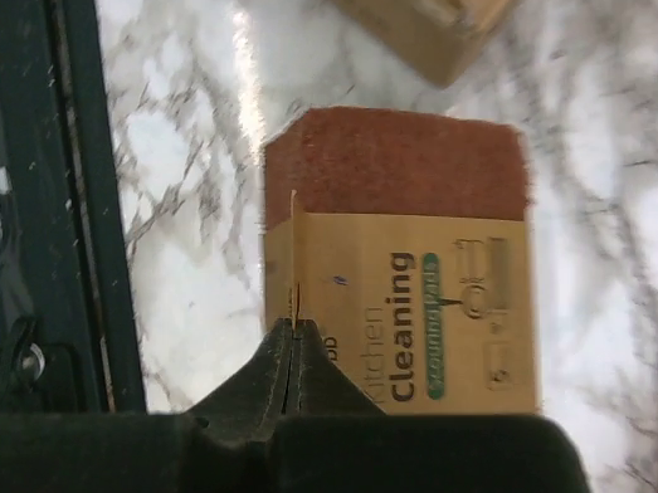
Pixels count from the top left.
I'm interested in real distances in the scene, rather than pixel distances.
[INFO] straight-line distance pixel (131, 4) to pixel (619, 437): 402 mm
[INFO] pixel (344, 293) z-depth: 170 mm
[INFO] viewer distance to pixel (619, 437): 291 mm
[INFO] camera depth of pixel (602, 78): 280 mm
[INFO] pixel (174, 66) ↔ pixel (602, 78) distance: 253 mm
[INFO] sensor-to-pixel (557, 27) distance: 281 mm
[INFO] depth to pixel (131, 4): 314 mm
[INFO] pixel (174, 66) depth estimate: 313 mm
